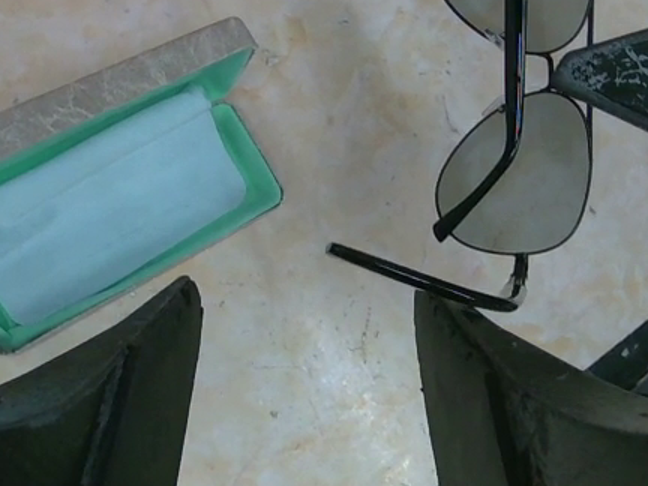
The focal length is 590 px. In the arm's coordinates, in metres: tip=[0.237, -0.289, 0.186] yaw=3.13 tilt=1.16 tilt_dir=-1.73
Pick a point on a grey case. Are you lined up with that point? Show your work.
Grey case: at (42, 122)
Where the gripper would land if it went straight down: (211, 336)
Offset right in the picture ≈ -0.080 m
Offset up in the picture ≈ 0.072 m
Picture right, in the arm's axes = (cos(yaw), sin(yaw)) = (cos(3.13), sin(3.13)) = (-1.000, 0.012)
Picture up, in the arm's axes = (-sin(yaw), cos(yaw)) = (-0.012, -1.000)
Move = offset right * picture right + offset up * picture up = -0.080 * (-1.000, 0.012) + 0.072 * (-0.012, -1.000) = (0.079, -0.073) m
New position = tip + move = (0.237, -0.289) + (0.079, -0.073) = (0.316, -0.362) m
Distance to move = sqrt(0.079^2 + (-0.073)^2) = 0.108 m
Lined up (within 0.02 m)? 0.108 >= 0.02, so no
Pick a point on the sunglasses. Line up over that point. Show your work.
Sunglasses: at (516, 176)
Where the gripper would land if it went straight down: (211, 336)
Offset right in the picture ≈ 0.086 m
Offset up in the picture ≈ 0.049 m
Picture right, in the arm's axes = (cos(yaw), sin(yaw)) = (cos(3.13), sin(3.13)) = (-1.000, 0.012)
Picture up, in the arm's axes = (-sin(yaw), cos(yaw)) = (-0.012, -1.000)
Move = offset right * picture right + offset up * picture up = 0.086 * (-1.000, 0.012) + 0.049 * (-0.012, -1.000) = (-0.087, -0.048) m
New position = tip + move = (0.237, -0.289) + (-0.087, -0.048) = (0.150, -0.337) m
Distance to move = sqrt((-0.087)^2 + (-0.048)^2) = 0.099 m
Lined up to begin with (within 0.02 m)? 0.099 >= 0.02, so no
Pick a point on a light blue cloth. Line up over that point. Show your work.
Light blue cloth: at (87, 215)
Where the gripper would land if it went straight down: (211, 336)
Offset right in the picture ≈ -0.066 m
Offset up in the picture ≈ 0.056 m
Picture right, in the arm's axes = (cos(yaw), sin(yaw)) = (cos(3.13), sin(3.13)) = (-1.000, 0.012)
Picture up, in the arm's axes = (-sin(yaw), cos(yaw)) = (-0.012, -1.000)
Move = offset right * picture right + offset up * picture up = -0.066 * (-1.000, 0.012) + 0.056 * (-0.012, -1.000) = (0.065, -0.057) m
New position = tip + move = (0.237, -0.289) + (0.065, -0.057) = (0.302, -0.346) m
Distance to move = sqrt(0.065^2 + (-0.057)^2) = 0.086 m
Lined up to begin with (within 0.02 m)? 0.086 >= 0.02, so no
